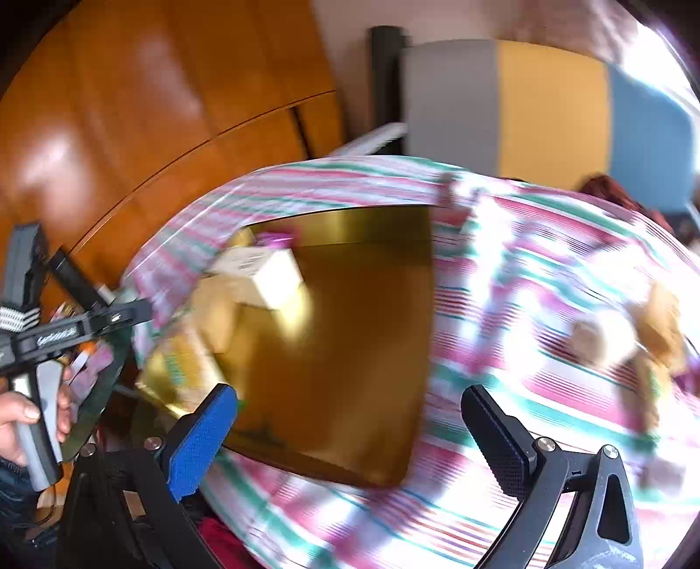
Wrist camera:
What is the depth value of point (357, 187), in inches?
Approximately 19.1 inches
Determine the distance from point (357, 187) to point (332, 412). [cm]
Approximately 41.9 centimeters
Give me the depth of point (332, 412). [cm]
Approximately 21.7 centimeters
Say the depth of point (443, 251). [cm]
Approximately 31.3 centimeters
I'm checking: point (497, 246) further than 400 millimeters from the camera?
No
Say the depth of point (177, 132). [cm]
Approximately 67.5 centimeters
